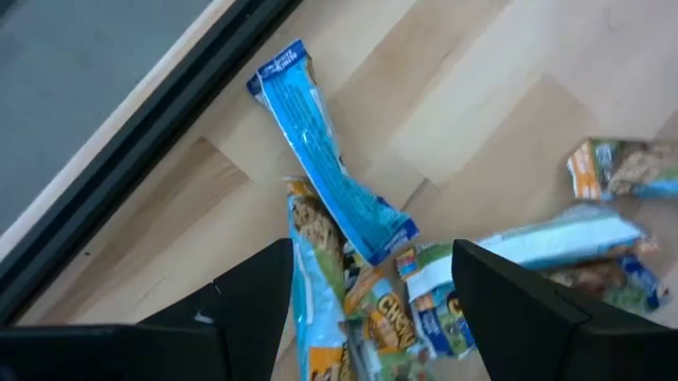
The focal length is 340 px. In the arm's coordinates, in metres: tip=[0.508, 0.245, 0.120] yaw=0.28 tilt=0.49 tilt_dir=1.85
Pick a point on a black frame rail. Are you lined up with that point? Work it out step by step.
Black frame rail: at (171, 127)
Where the gripper would land: (362, 250)
Error right in the picture ≈ -0.107 m
Error up in the picture ≈ 0.068 m
Picture right, in the arm's axes = (cos(yaw), sin(yaw)) = (cos(0.28), sin(0.28)) = (0.961, 0.276)
Picture up, in the arm's axes = (-sin(yaw), cos(yaw)) = (-0.276, 0.961)
Move = error right × picture right + error up × picture up = -0.107 × (0.961, 0.276) + 0.068 × (-0.276, 0.961) = (-0.122, 0.036) m
Target = tip + move = (0.508, 0.245) + (-0.122, 0.036) = (0.386, 0.281) m
Length of the move = √((-0.122)² + 0.036²) = 0.127 m
Lined up (within 0.02 m)? 0.127 ≥ 0.02, so no
